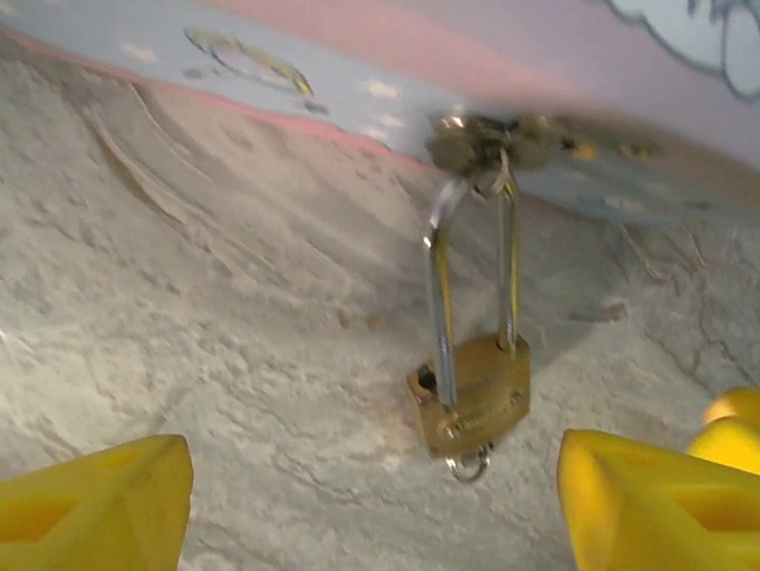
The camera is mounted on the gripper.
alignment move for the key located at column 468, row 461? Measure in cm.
Right: 2.9 centimetres / down: 4.5 centimetres.
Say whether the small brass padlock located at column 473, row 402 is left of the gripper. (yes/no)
No.
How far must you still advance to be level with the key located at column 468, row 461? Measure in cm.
4.1 centimetres.
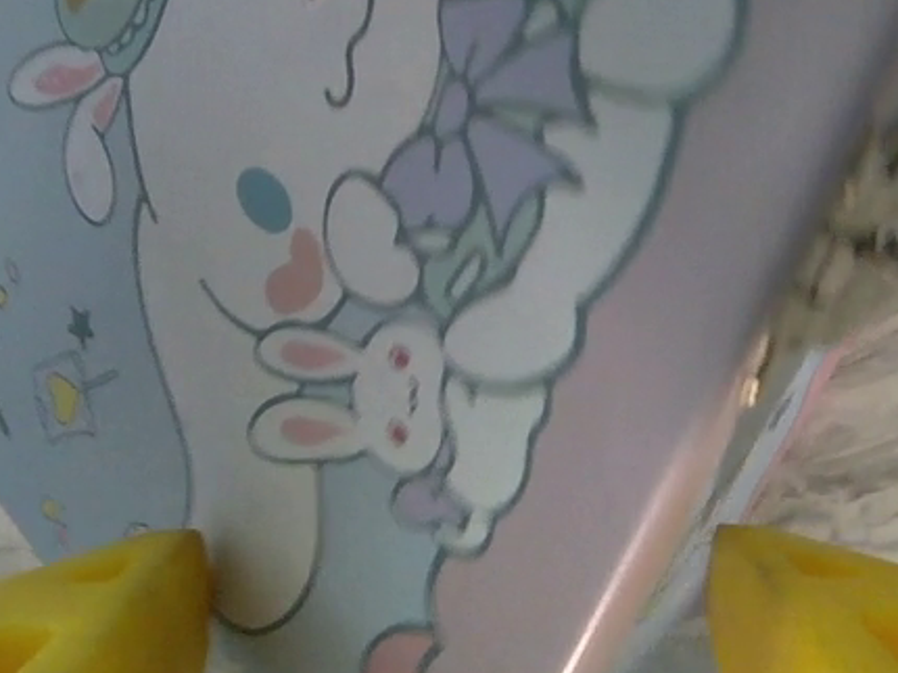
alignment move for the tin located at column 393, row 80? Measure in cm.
Left: 0.5 centimetres / up: 5.6 centimetres.
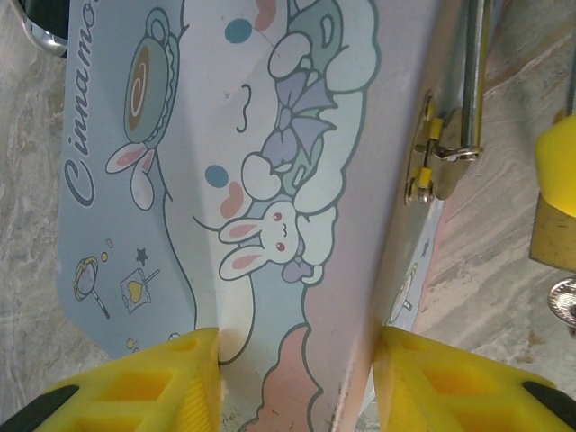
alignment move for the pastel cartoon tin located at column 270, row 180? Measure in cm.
Left: 0.6 centimetres / up: 4.4 centimetres.
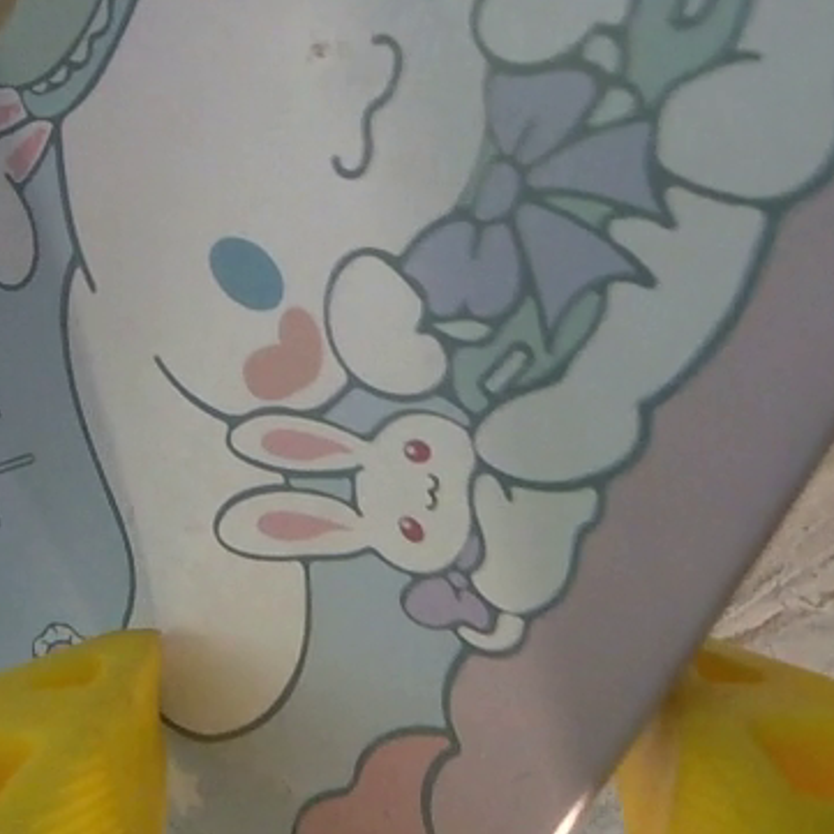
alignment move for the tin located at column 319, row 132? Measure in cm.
Left: 0.6 centimetres / up: 5.3 centimetres.
